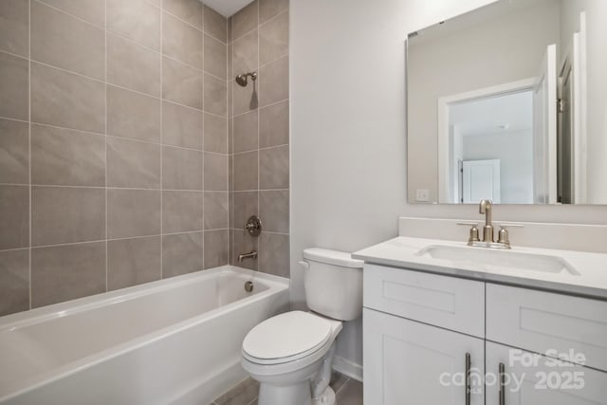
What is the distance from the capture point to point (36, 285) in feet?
4.38

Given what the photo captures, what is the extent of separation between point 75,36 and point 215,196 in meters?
1.23

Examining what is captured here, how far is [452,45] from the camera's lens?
1278mm

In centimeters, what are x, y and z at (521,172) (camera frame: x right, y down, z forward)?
(94, -13, 114)

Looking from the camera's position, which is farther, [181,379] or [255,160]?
[255,160]

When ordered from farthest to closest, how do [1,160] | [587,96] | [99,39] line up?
1. [99,39]
2. [1,160]
3. [587,96]

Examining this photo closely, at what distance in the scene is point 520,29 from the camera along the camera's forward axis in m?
1.12

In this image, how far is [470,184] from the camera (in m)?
1.24

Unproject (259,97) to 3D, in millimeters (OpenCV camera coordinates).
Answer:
(-336, -801, 2016)

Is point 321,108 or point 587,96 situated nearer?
point 587,96

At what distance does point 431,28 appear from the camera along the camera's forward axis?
131 cm

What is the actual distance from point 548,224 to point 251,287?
1720 mm

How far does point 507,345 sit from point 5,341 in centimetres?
194

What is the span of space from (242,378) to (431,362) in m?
1.13

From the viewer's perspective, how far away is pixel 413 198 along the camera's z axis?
1376 mm

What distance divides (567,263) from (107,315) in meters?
2.11

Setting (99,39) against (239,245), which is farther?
(239,245)

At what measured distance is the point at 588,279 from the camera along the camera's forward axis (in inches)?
26.6

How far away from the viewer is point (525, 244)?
43.5 inches

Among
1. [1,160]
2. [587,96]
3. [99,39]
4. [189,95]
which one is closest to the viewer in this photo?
[587,96]

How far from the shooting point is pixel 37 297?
1.34m

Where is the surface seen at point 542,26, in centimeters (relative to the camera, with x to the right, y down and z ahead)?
(98, -72, 108)

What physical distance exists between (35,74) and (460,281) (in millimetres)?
2077
